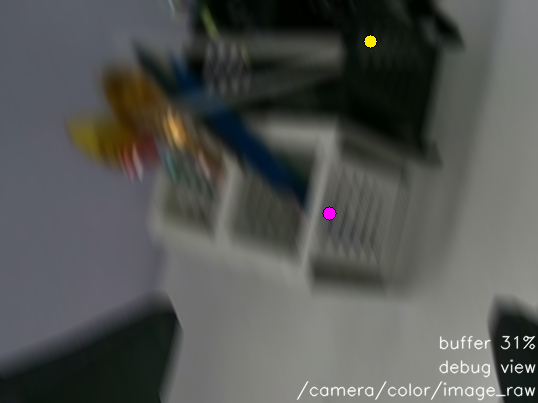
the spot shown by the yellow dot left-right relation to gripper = right
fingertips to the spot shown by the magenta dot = 0.203 m
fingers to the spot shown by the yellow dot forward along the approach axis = 0.248 m
